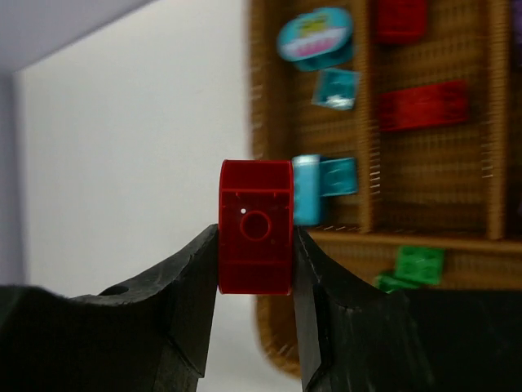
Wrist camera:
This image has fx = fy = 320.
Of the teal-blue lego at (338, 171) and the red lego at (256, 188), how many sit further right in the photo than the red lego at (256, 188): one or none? one
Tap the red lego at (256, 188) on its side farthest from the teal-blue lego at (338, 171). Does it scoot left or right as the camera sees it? right
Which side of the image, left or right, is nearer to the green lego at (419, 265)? right
